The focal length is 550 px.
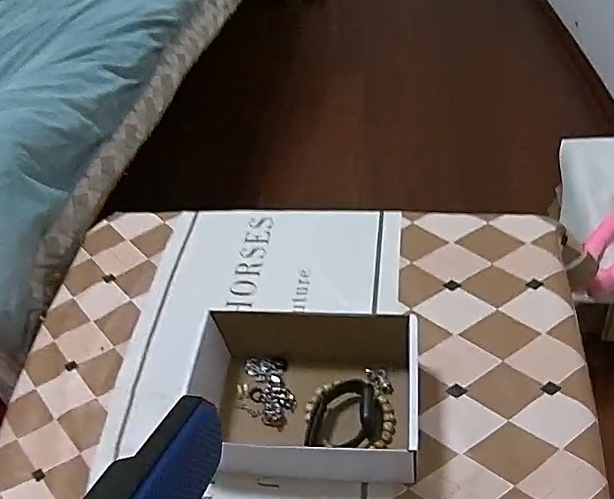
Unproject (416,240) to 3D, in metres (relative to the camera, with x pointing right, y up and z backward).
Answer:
(0.118, 0.010, -0.582)

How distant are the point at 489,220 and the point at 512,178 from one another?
79.8 centimetres

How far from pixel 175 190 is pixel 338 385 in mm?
1118

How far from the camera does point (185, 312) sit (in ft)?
1.84

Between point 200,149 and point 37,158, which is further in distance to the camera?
point 200,149

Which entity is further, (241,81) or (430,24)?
(430,24)

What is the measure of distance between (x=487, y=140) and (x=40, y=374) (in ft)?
4.17

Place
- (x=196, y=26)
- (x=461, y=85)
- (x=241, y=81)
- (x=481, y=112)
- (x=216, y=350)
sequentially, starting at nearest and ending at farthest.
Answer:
(x=216, y=350) → (x=196, y=26) → (x=481, y=112) → (x=461, y=85) → (x=241, y=81)

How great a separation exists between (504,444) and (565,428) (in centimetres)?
5.6

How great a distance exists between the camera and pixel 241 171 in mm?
1473

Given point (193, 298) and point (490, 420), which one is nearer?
point (490, 420)

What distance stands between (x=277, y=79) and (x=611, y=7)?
3.635 ft

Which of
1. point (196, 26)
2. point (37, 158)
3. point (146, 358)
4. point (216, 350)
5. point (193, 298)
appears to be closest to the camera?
point (216, 350)

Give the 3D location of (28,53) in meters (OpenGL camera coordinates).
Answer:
(-0.542, 0.351, -0.881)

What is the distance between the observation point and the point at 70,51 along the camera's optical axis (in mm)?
816

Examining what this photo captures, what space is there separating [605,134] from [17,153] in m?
1.47

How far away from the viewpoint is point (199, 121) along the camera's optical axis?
1.69 m

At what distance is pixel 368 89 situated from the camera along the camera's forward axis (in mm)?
1691

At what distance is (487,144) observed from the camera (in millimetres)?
1422

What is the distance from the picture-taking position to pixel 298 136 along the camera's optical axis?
155.1 cm

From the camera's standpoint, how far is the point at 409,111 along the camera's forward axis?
1571mm

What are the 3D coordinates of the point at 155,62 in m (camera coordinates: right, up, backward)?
(-0.298, 0.343, -0.960)

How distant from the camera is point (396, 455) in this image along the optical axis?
356 mm
